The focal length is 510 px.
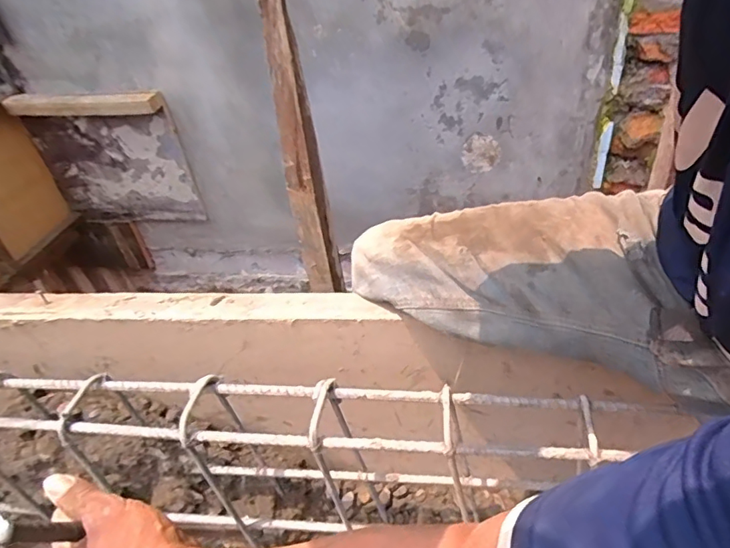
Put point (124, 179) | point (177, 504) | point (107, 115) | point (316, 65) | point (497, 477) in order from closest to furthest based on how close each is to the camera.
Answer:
1. point (497, 477)
2. point (177, 504)
3. point (316, 65)
4. point (107, 115)
5. point (124, 179)

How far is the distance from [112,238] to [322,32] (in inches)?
38.87

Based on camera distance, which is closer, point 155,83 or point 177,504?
point 177,504

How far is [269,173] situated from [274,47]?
2.716 feet

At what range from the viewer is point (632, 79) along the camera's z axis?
116.3cm

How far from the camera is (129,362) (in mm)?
704

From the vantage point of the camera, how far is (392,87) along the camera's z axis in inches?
50.68

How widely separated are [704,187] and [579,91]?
3.528 feet

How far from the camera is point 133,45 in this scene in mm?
1345

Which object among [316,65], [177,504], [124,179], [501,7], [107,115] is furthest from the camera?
[124,179]

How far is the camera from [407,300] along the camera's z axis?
1.880 ft

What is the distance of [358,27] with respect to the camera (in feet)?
3.960

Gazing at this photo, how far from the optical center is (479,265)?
0.521m

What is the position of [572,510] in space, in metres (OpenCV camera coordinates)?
(0.084, 0.095, 0.194)

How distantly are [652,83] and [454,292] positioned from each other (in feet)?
3.153

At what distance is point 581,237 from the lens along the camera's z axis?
476 millimetres

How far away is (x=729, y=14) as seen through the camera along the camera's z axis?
8.01 inches

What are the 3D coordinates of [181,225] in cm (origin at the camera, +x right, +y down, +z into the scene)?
(-57.9, -15.1, 167.8)

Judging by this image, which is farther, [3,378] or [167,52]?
[167,52]

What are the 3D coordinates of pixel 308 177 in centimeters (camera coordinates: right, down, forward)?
(-8.5, -14.8, 79.8)

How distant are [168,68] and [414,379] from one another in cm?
105.3

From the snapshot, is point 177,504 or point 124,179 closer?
point 177,504

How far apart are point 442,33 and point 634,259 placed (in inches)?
36.19
